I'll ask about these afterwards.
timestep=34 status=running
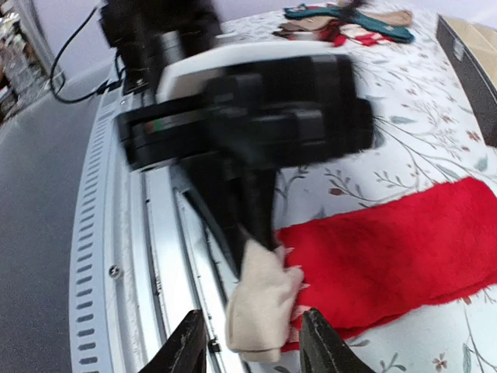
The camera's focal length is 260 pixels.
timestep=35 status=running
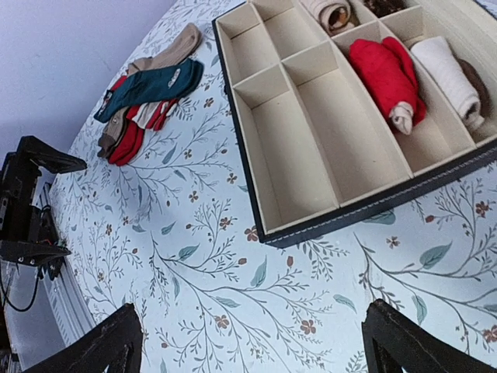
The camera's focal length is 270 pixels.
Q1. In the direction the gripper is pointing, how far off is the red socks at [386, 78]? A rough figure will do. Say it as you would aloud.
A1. One hundred forty-four millimetres

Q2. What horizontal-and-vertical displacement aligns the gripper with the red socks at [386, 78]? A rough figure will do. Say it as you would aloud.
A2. Right by one hundred twelve millimetres and up by eighty-eight millimetres

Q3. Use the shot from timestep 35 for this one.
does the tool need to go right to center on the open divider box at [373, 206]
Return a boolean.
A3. True

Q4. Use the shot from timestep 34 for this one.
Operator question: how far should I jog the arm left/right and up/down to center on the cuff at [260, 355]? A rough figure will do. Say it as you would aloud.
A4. Right by four millimetres and down by thirty-four millimetres

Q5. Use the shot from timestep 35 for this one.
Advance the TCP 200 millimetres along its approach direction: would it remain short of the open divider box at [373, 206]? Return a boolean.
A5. False

